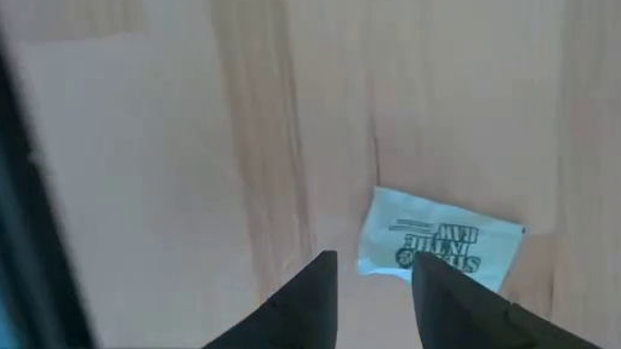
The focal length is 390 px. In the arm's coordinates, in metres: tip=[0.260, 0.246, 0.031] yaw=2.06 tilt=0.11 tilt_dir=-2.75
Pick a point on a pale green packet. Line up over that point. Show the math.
Pale green packet: pixel (414, 224)
Where the gripper would land: (366, 230)
Offset right in the picture ≈ 0.016 m
Offset up in the picture ≈ 0.002 m
Picture right, in the arm's axes = (cos(yaw), sin(yaw)) = (cos(2.06), sin(2.06)) = (-0.470, 0.883)
Picture up, in the arm's axes = (-sin(yaw), cos(yaw)) = (-0.883, -0.470)
Move = offset right * picture right + offset up * picture up = 0.016 * (-0.470, 0.883) + 0.002 * (-0.883, -0.470) = (-0.009, 0.013) m
Goal = tip + move = (0.260, 0.246) + (-0.009, 0.013) = (0.251, 0.259) m
Distance to move = sqrt((-0.009)^2 + 0.013^2) = 0.016 m
Lined up to begin with (within 0.02 m)? 0.016 < 0.02, so yes
